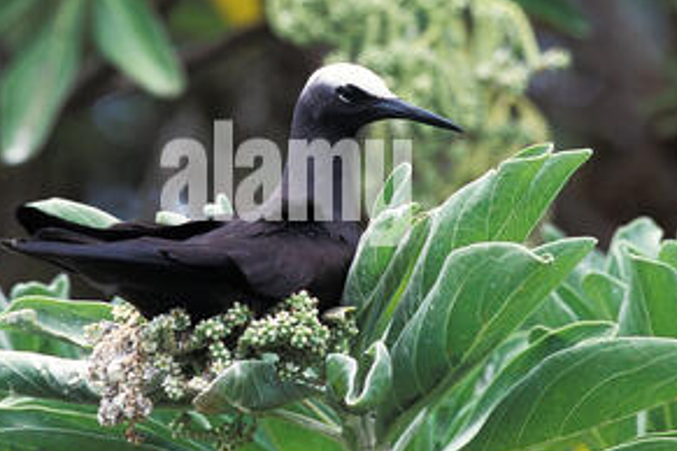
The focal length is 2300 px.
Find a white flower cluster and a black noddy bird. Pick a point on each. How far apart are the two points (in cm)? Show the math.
White flower cluster: at (203, 352), depth ≈ 128.7 cm
Black noddy bird: at (245, 240), depth ≈ 128.0 cm
Offset across the image ≈ 6.7 cm
Depth offset = 128.7 - 128.0 = 0.7 cm
Straight-line distance = √(offset across the image² + depth offset²) = √(6.7² + 0.7²) = 6.7 cm
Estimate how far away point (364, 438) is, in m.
1.378
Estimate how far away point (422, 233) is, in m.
1.322
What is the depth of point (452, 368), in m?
1.335
